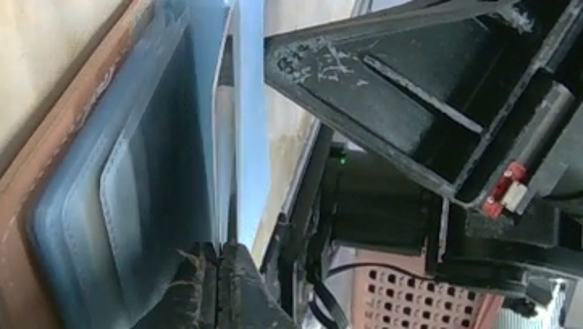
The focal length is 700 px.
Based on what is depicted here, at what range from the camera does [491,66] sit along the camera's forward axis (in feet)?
0.820

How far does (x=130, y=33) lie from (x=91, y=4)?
0.011 metres

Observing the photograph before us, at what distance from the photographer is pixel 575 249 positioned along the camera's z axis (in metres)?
0.405

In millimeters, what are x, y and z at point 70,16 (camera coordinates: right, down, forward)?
(-39, -26, 120)

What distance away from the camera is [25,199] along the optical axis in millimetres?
100

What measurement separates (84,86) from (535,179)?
0.169 meters

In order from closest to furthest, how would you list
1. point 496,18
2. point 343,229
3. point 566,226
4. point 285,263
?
point 496,18, point 285,263, point 566,226, point 343,229

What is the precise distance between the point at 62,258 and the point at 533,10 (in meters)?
0.194

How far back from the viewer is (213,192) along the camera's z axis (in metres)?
0.162

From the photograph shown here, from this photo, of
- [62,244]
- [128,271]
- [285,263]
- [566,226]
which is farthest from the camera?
[566,226]

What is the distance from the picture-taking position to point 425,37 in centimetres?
23.9

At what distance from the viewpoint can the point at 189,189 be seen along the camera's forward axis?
15.5 cm

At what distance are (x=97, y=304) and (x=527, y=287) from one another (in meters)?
0.331

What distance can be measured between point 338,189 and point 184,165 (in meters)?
0.280

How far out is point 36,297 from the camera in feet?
0.344

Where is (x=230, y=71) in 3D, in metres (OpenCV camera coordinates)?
(-0.015, -0.022, 0.165)

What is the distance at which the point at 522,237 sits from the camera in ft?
1.283

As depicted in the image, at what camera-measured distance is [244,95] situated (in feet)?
0.611

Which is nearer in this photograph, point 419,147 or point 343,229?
point 419,147

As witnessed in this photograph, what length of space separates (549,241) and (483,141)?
0.582ft

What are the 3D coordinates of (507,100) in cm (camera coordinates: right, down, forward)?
(7.1, -2.1, 24.1)

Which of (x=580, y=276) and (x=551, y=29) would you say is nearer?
(x=551, y=29)

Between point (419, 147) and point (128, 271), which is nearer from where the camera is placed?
point (128, 271)
